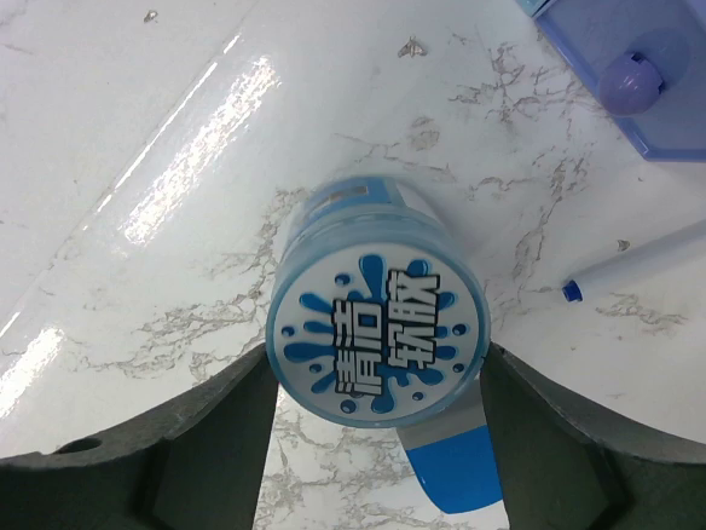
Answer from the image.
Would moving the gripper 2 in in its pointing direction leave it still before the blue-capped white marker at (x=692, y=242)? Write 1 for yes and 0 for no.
1
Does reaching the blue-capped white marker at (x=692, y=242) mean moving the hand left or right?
right
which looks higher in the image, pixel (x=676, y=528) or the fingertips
the fingertips
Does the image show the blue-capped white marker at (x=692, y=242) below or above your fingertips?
above
